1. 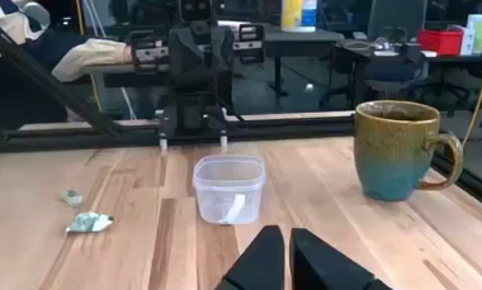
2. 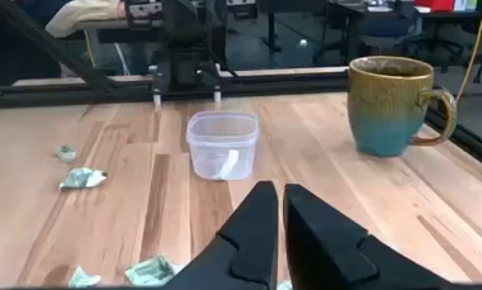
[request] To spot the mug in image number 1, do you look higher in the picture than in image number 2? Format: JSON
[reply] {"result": "no"}
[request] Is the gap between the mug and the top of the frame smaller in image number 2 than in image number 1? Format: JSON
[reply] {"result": "yes"}
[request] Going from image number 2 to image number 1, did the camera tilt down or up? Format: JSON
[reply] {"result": "up"}
